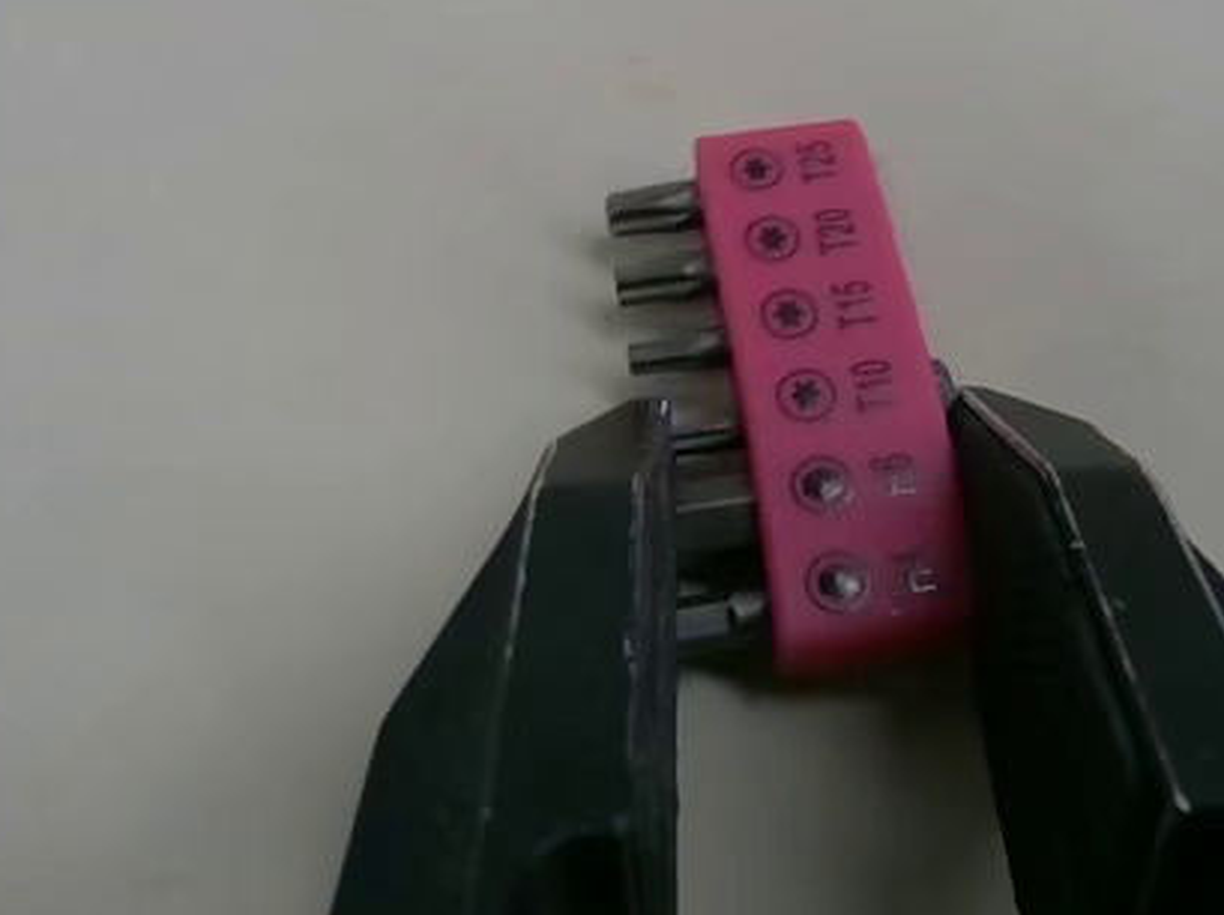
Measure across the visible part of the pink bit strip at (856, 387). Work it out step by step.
Real size: about 1.5 cm
Edges: (744, 407), (933, 375)
Size in the image = sqrt((933 - 744)^2 + (407 - 375)^2) = 192 px
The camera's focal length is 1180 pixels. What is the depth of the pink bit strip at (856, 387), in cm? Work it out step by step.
Distance = focal length * real size / size in the image = 1180 * 1.5 / 192 = 9.2 cm
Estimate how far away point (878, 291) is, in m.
0.095
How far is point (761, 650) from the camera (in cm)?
9.3
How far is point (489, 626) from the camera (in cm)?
6.6
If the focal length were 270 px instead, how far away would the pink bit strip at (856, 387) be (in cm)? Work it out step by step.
Distance = focal length * real size / size in the image = 270 * 1.5 / 192 = 2.1 cm
